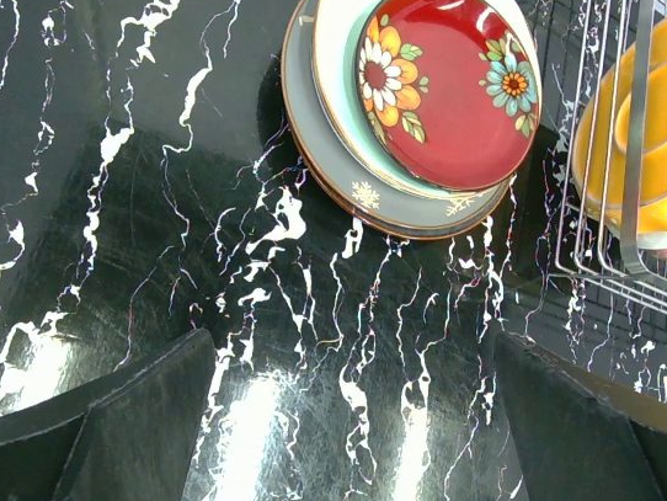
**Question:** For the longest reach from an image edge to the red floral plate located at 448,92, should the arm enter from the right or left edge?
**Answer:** left

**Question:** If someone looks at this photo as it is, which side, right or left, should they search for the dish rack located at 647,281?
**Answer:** right

